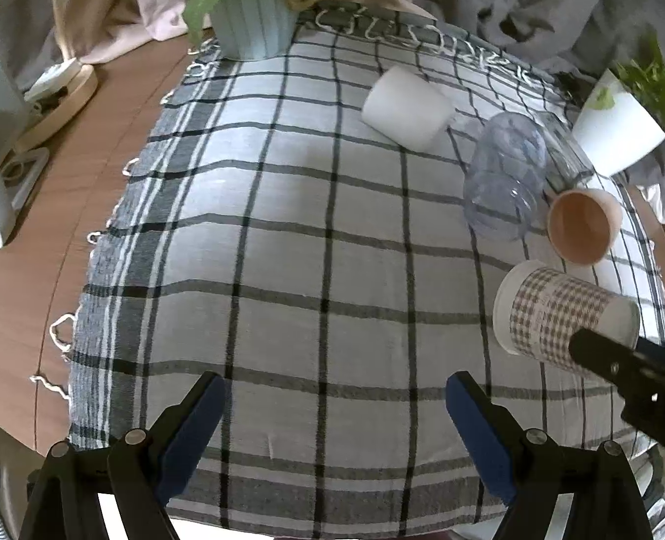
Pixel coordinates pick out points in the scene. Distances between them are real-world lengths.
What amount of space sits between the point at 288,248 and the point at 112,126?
11.24 inches

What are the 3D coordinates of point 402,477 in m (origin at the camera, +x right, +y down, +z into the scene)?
(0.045, 0.132, 0.158)

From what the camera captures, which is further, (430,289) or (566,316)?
(430,289)

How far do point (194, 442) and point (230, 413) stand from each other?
0.327ft

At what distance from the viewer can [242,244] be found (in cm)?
21.0

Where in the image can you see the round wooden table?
(18,313)

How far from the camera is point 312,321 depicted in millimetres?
194

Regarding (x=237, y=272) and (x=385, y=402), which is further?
(x=237, y=272)

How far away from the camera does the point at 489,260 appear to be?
0.230m

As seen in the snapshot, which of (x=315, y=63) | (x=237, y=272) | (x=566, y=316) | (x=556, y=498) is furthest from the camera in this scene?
(x=315, y=63)

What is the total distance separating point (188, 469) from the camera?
0.218 ft

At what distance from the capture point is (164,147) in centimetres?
24.1

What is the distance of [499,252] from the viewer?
0.235 metres

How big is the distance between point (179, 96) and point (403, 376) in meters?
0.362

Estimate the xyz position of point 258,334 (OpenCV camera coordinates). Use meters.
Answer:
(-0.047, 0.041, 0.186)

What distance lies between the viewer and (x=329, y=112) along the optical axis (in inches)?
10.93

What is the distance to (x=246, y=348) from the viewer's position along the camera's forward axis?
182 mm

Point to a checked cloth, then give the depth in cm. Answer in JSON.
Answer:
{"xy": [290, 254], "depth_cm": 21.1}

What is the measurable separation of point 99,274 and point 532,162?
1.161 feet
